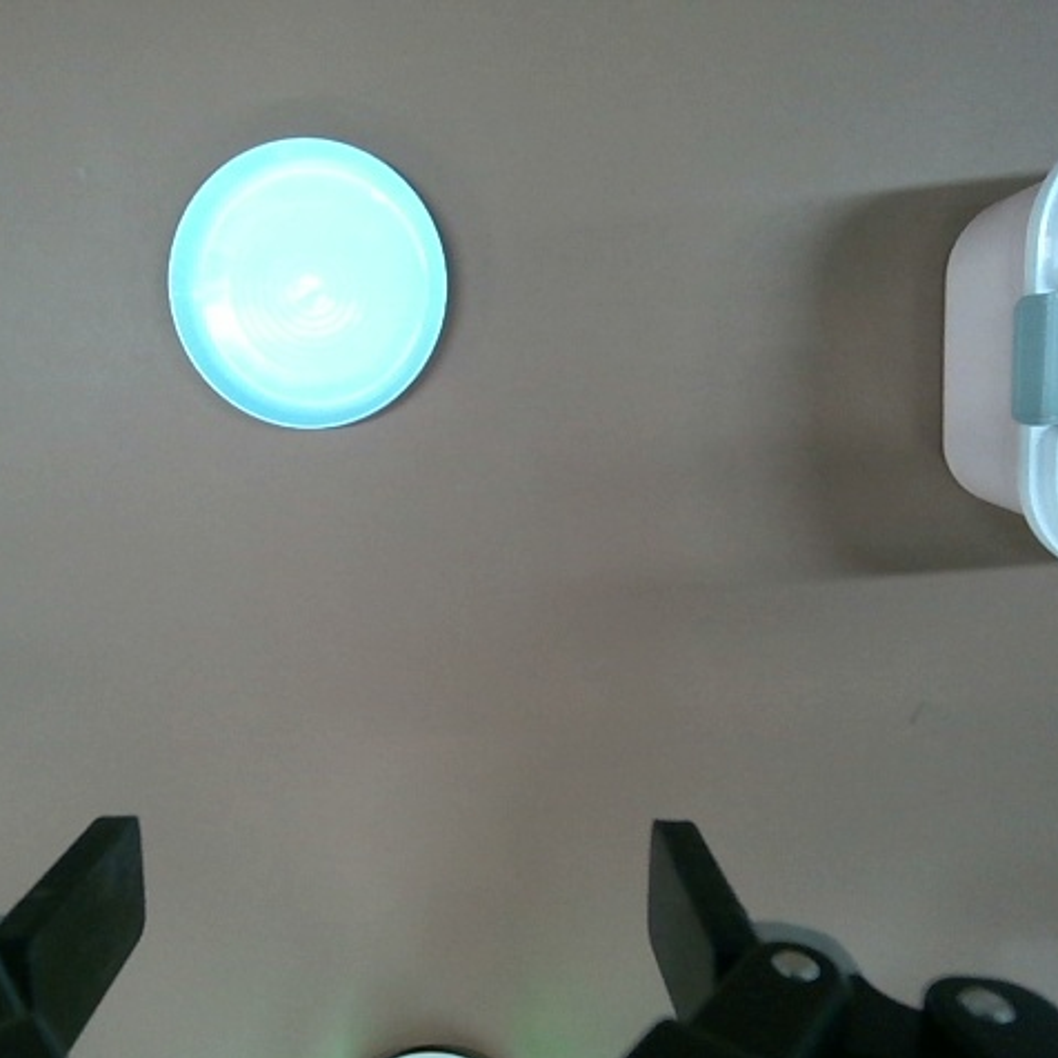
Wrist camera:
[INFO] the light blue plate at x=305, y=278 measured width: 18.4 cm
